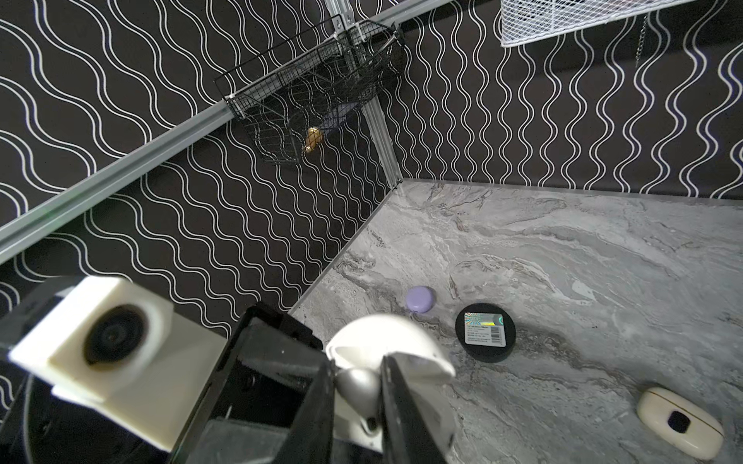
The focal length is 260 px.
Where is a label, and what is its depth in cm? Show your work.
Pixel: (485, 338)
Edge pixels: (484, 345), (486, 313)
Size in pixels = sqrt((486 - 484)^2 + (345 - 313)^2) = 32 px
Physical size: about 4.6 cm
Depth = focal length * physical size / size in pixels = 260 * 4.6 / 32 = 37.4 cm
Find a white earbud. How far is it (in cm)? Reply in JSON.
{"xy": [357, 388], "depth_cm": 8.7}
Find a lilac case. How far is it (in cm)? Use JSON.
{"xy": [420, 299], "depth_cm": 47.5}
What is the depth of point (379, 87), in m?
0.704
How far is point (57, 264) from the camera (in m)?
0.358
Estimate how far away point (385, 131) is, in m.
0.792
